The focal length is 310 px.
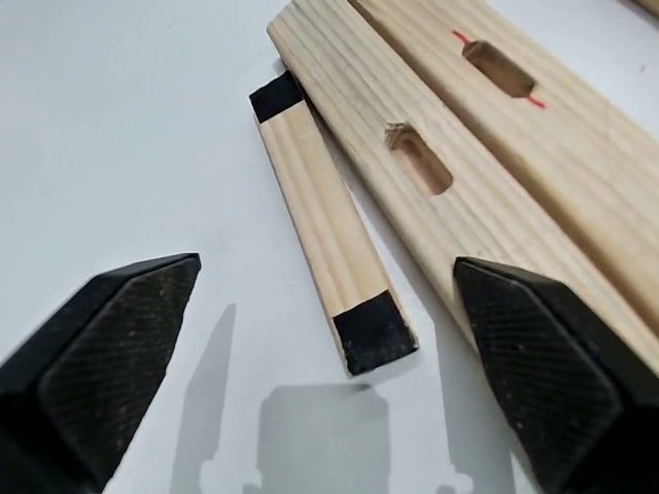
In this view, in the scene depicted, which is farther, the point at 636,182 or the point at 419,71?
the point at 419,71

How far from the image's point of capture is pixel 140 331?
2.76 inches

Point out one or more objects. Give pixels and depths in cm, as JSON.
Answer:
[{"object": "short black-tipped crossbar", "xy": [327, 238], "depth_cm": 12.3}]

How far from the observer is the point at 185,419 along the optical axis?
12.3 cm

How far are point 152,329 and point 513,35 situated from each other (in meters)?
0.163

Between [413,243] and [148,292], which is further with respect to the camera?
[413,243]

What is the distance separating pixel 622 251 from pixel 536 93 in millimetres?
62

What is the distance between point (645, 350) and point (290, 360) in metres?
0.107

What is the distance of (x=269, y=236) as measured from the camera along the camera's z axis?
14.2cm

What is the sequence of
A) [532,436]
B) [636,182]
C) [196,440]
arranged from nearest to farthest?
1. [532,436]
2. [636,182]
3. [196,440]

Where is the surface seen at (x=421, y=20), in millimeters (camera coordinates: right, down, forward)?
(41, -103, 137)

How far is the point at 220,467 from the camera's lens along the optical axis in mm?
113

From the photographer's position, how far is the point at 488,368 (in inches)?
3.12

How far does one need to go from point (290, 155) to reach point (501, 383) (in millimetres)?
117

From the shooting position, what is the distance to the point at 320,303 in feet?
0.413

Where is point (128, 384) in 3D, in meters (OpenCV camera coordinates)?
(-0.042, 0.027, 0.066)

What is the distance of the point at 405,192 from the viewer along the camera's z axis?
0.113m

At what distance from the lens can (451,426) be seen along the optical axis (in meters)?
0.101
